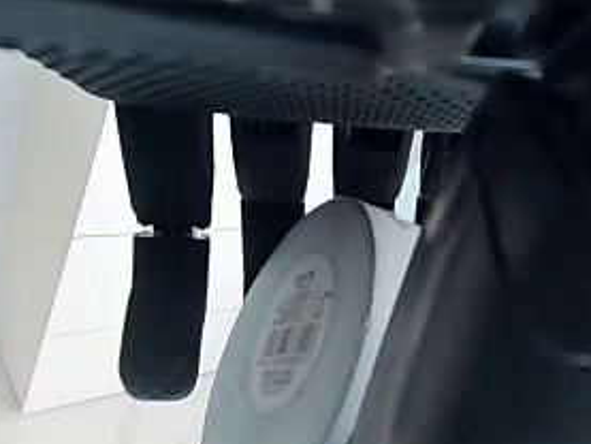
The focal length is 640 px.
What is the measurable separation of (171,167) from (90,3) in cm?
8.6

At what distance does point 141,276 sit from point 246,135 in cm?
4.1

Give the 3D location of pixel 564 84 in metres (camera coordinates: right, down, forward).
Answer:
(0.022, -0.011, 0.051)

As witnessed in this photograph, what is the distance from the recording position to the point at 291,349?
0.113m

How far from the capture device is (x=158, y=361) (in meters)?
0.151

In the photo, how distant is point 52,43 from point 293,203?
9.0 centimetres

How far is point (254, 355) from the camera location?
0.122 metres

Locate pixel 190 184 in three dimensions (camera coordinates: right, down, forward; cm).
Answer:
(-2.2, -0.8, 14.7)

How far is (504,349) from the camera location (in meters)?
0.049

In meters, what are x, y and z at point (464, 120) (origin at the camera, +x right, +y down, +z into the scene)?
(0.024, -0.015, 0.093)

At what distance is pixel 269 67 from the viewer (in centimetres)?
6.6

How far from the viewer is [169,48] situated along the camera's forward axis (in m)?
0.063

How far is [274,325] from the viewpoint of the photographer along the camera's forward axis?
0.121 m

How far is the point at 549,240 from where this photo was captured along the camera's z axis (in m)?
0.047

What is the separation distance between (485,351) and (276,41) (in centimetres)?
3.2

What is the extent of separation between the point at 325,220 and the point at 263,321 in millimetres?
23

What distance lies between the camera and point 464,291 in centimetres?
5.3
